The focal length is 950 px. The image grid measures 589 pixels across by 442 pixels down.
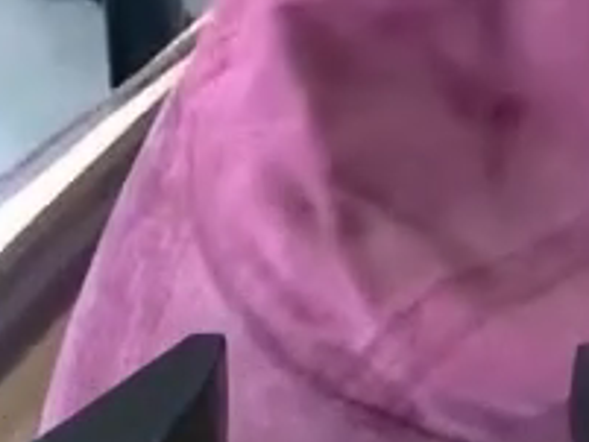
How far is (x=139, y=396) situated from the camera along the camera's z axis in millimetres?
88

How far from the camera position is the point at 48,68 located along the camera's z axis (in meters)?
1.508

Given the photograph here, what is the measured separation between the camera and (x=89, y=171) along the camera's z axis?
0.304m

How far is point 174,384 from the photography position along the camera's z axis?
0.298ft

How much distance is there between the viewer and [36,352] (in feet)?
0.926
